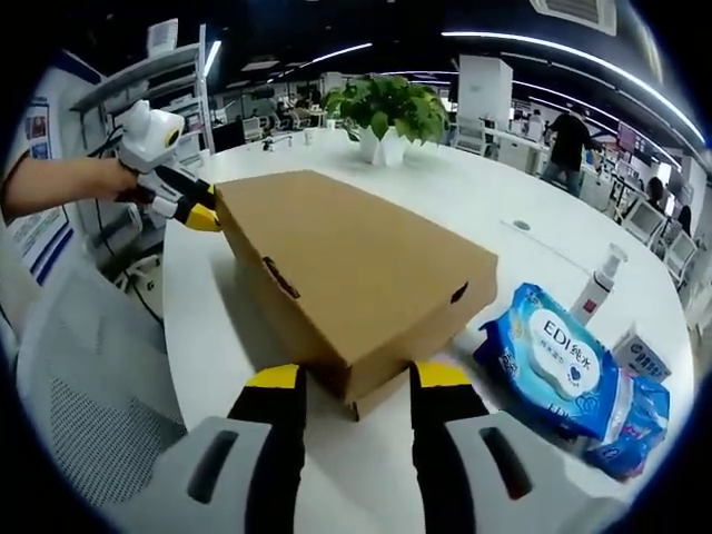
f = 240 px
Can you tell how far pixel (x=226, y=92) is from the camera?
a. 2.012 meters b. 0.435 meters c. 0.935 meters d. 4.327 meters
d. 4.327 meters

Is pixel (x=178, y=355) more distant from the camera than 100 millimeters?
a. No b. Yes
b. Yes

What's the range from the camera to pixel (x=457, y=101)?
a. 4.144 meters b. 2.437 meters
a. 4.144 meters

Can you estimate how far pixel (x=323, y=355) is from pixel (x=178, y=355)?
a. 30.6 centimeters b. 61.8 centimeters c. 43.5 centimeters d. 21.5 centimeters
d. 21.5 centimeters

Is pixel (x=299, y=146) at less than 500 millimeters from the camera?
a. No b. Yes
a. No

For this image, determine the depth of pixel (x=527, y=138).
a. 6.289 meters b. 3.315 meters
b. 3.315 meters

